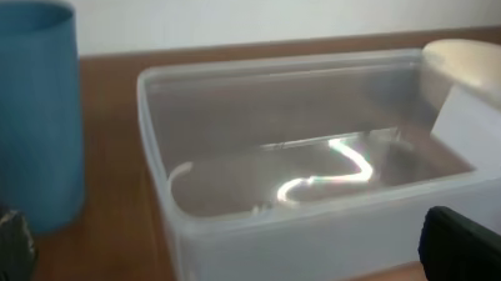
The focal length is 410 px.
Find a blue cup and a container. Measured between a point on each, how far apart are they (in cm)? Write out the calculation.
Blue cup: pixel (3, 43), depth: about 23.1 cm
Container: pixel (302, 167), depth: about 41.0 cm
Difference in the image plane: about 22.9 cm
Depth difference = 41.0 - 23.1 = 17.9 cm
Straight-line distance = sqrt(difference in the image plane^2 + depth difference^2) = sqrt(22.9^2 + 17.9^2) = 29.1 cm
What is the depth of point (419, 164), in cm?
42.6
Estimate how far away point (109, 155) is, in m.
0.406
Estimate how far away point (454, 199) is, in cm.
27.3
